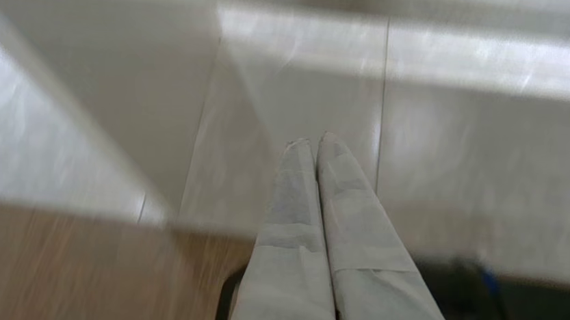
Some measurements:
Query: From this vantage point, how far off is the surface at (48, 197)?
Result: 103.8 cm.
Query: Let me know the depth of the surface at (137, 316).
Result: 93.5 cm.
Query: Say the depth of the surface at (16, 295).
Result: 95.2 cm.
